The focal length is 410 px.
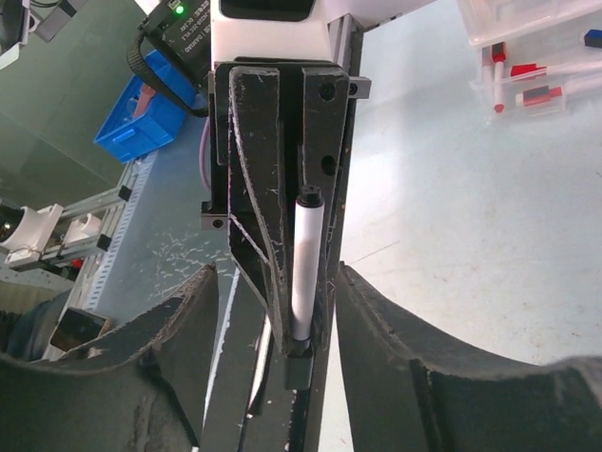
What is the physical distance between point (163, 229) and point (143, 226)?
0.073 m

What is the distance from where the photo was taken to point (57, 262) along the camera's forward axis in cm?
90.5

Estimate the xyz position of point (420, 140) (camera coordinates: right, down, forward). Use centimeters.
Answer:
(14.8, -10.6, 51.6)

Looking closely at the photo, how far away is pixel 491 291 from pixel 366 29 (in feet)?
1.716

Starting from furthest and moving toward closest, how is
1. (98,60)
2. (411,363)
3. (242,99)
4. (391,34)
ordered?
(98,60), (391,34), (242,99), (411,363)

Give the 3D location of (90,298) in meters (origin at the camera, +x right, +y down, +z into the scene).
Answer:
(-0.399, 0.137, 0.755)

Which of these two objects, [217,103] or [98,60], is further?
[98,60]

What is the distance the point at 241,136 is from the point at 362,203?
1.155 ft

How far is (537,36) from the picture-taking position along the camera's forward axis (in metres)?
0.491

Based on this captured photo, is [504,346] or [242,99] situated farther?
[504,346]

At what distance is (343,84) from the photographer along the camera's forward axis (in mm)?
182

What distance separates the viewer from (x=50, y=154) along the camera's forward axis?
5.420ft

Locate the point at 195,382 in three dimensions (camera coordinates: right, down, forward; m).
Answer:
(-0.026, 0.038, 0.097)

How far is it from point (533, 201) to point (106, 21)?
1.558 m

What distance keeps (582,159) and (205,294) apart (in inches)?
16.18

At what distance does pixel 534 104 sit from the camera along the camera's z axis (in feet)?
1.449

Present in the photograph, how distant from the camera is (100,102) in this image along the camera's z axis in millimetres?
1578

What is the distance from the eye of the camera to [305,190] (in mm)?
143

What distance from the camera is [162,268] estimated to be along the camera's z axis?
26.56 inches

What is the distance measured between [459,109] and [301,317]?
1.401 feet

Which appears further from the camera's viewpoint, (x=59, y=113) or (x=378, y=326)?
(x=59, y=113)

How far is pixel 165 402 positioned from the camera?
71mm

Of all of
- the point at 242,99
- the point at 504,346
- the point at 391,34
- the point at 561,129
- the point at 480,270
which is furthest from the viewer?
the point at 391,34
